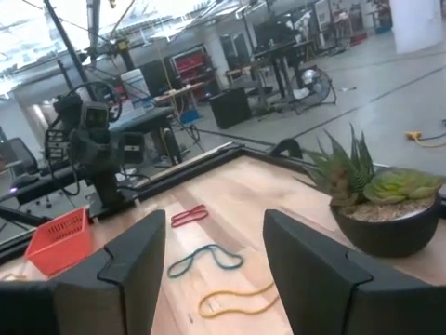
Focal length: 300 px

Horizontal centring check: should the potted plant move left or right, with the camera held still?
left
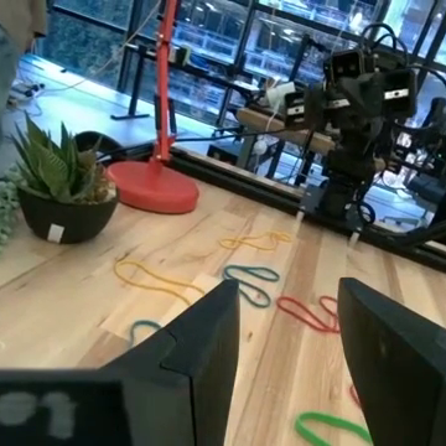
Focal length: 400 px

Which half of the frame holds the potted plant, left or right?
left
